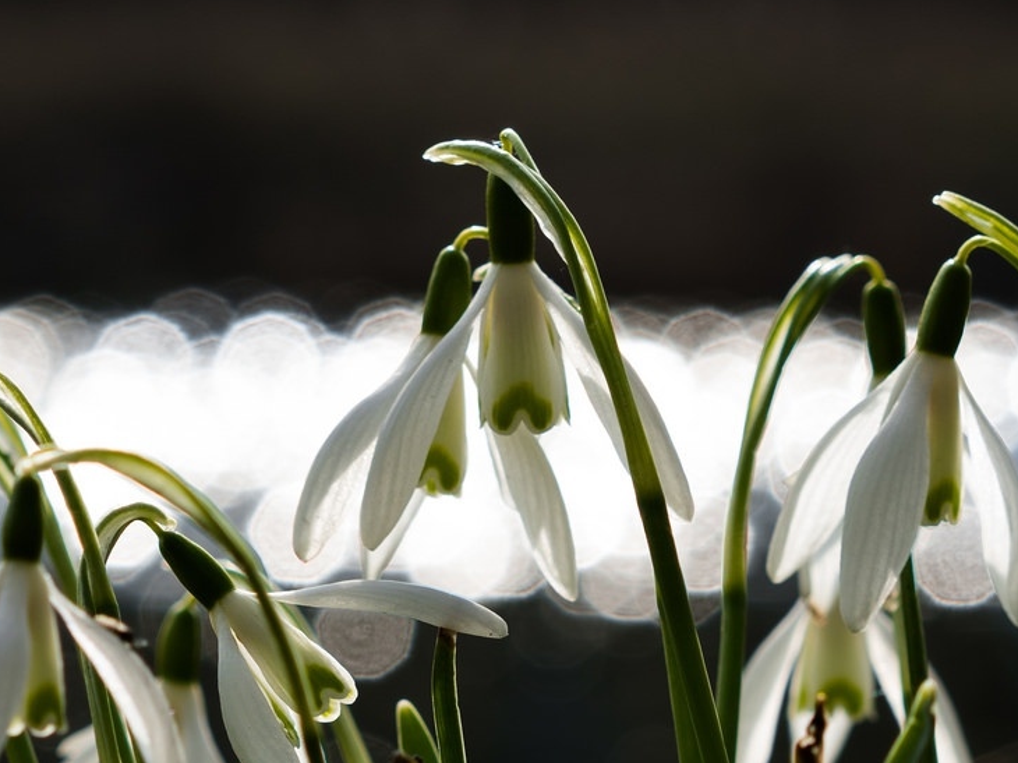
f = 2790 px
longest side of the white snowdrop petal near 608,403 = 0.8 inches
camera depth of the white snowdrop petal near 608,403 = 8.0 inches
